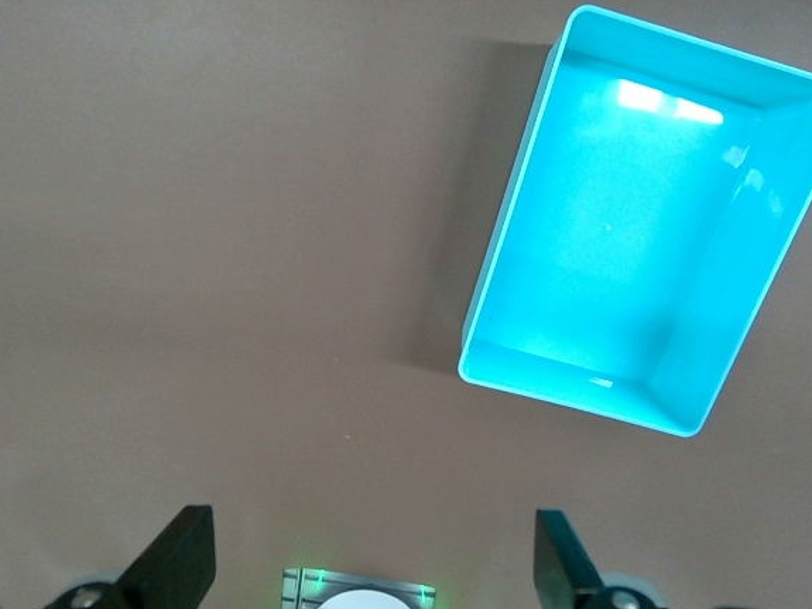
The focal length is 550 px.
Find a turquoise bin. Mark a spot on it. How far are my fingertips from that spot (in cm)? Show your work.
Where the fingertips would meet: pixel (379, 522), depth ≈ 16.4 cm
Turquoise bin: pixel (674, 157), depth ≈ 53.4 cm
Ahead = object depth - fingertip depth = 53.4 - 16.4 = 37.0 cm
Right of the fingertips ≈ 26.5 cm
Down from the fingertips ≈ -22.2 cm
Straight-line distance = sqrt(ahead^2 + right^2 + down^2) = sqrt(37.0^2 + 26.5^2 + (-22.2)^2) = 50.6 cm
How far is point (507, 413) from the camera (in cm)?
62.1
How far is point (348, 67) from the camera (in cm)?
51.5
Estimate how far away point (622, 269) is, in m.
0.568
